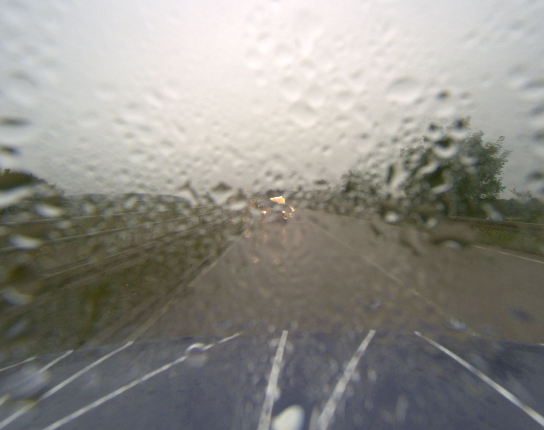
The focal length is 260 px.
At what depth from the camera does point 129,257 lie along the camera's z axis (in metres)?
4.99

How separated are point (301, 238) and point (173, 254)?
5.78 metres

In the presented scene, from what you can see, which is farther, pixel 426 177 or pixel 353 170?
pixel 353 170

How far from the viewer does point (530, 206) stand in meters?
12.5

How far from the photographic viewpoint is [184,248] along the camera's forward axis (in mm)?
6686

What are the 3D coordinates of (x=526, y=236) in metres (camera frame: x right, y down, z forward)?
(7.00, 0.60, 6.73)

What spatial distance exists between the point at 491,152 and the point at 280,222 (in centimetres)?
1278

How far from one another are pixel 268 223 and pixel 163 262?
11762mm

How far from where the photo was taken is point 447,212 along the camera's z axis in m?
15.1

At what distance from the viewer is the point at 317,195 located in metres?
44.6

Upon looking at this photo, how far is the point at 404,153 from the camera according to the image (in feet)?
54.3

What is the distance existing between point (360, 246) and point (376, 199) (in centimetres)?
2258

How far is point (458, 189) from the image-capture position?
44.0ft

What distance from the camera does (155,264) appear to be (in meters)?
5.54

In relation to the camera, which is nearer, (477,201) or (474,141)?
(474,141)

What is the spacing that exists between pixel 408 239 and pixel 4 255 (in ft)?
38.6

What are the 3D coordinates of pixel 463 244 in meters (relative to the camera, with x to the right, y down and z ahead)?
(6.36, 0.99, 8.26)

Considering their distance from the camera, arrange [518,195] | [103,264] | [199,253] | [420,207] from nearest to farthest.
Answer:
[103,264] → [199,253] → [518,195] → [420,207]

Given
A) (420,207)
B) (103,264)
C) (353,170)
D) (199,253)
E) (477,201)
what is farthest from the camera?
(353,170)

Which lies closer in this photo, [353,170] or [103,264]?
[103,264]

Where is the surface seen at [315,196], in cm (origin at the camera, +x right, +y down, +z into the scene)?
(777, -321, 4457)

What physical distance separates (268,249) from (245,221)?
8.55 meters

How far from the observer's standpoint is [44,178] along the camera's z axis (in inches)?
1243
